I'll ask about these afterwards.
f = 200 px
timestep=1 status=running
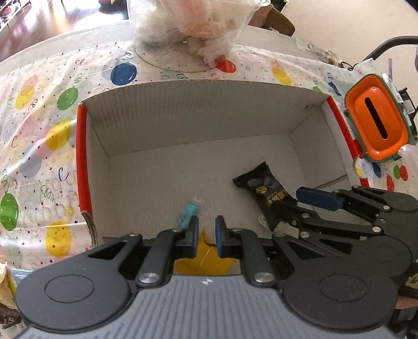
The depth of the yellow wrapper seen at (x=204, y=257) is 19 cm.
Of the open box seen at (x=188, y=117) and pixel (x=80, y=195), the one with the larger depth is the open box seen at (x=188, y=117).
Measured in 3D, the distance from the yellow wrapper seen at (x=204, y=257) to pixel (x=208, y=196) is 7 cm.
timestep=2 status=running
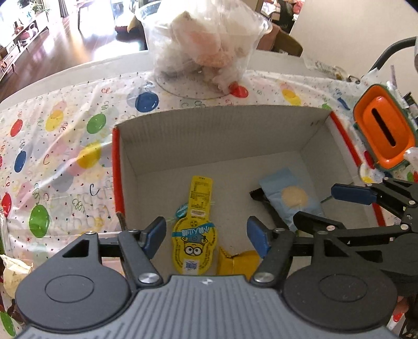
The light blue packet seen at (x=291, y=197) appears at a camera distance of 23 cm.
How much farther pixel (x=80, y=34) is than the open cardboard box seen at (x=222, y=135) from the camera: 167 cm.
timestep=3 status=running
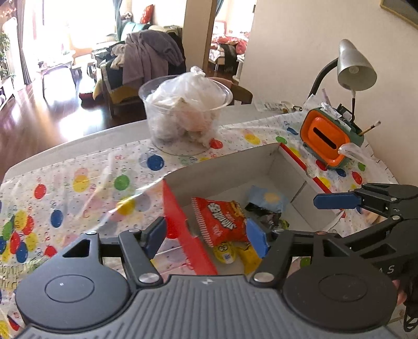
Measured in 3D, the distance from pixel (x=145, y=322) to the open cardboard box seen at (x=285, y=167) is 44 cm.
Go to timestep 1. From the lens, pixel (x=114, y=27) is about 30 cm away.
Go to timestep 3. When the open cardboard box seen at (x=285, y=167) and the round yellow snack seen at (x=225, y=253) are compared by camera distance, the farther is the open cardboard box.
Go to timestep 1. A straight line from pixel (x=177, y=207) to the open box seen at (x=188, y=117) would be 10 cm long.
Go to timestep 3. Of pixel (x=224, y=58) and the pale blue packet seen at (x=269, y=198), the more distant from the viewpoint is pixel (x=224, y=58).
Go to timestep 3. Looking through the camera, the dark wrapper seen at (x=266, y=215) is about 38 cm away.
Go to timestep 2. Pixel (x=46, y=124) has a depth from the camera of 28 cm.
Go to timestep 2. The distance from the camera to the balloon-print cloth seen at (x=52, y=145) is 27 cm.
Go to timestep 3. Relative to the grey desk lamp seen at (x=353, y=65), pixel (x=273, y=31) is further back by 48 cm.
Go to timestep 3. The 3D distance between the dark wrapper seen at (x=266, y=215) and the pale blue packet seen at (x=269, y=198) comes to 4 cm.
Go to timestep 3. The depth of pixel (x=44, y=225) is 31 cm.
